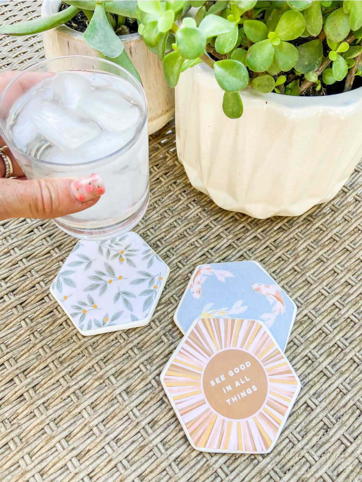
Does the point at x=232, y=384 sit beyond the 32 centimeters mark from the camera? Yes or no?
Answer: Yes.
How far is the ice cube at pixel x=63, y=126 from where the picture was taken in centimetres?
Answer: 44.6 centimeters or so.
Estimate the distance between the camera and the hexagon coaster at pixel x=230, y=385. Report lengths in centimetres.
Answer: 49.1 centimeters from the camera.
